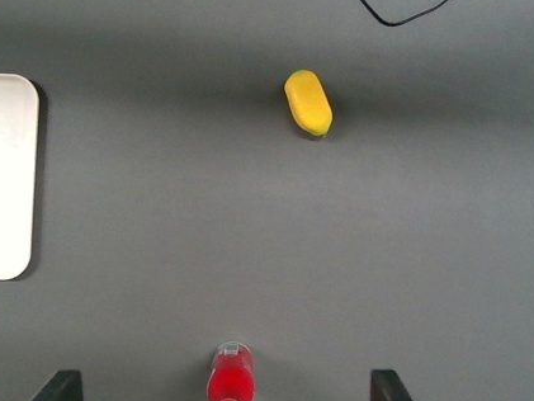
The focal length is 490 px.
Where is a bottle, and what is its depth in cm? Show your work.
Position in the image: (230, 388)
Edge pixels: (207, 388), (254, 388)
Size in pixels = 254 − 207 = 47 px
Physical size ≈ 5.1 cm
Distance = focal length × physical size / size in pixels = 490 × 5.1 / 47 = 53.2 cm
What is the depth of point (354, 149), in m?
0.653
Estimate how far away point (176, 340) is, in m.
0.647
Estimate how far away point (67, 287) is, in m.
0.643
